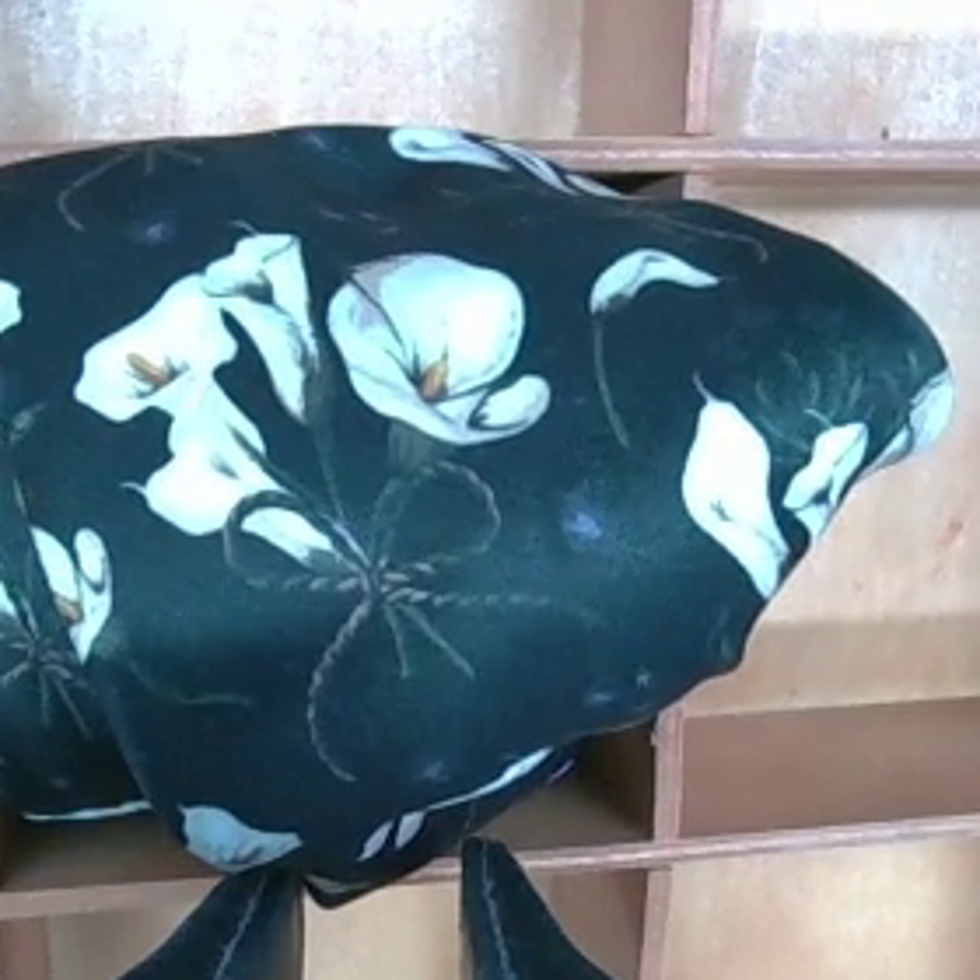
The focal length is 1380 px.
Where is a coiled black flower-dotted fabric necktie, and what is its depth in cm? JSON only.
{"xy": [369, 460], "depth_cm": 11.5}
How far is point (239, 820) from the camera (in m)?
0.125
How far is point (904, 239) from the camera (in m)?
0.204
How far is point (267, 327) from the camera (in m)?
0.116
